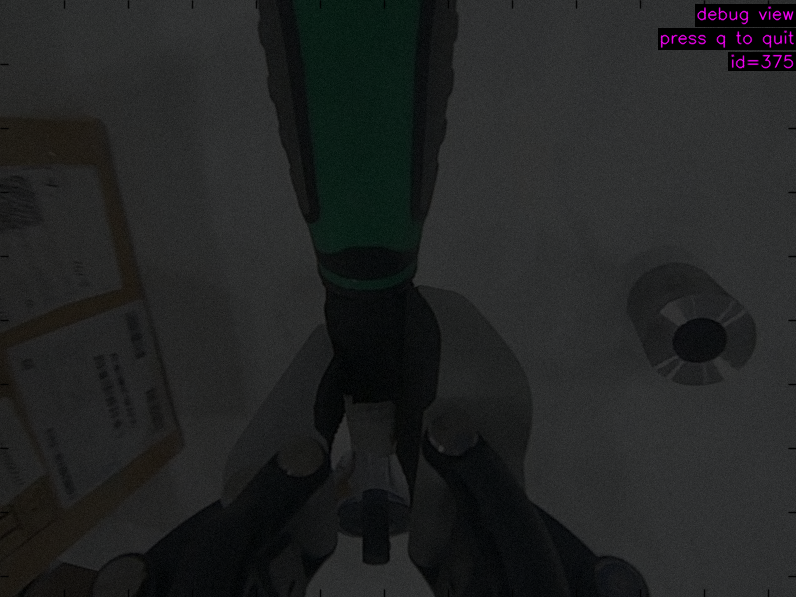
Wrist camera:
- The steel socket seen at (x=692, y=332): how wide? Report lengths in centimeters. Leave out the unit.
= 3.8
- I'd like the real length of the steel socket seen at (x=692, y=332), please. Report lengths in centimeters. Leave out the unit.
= 5.6
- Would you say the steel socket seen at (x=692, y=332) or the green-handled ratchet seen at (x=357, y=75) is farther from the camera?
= steel socket
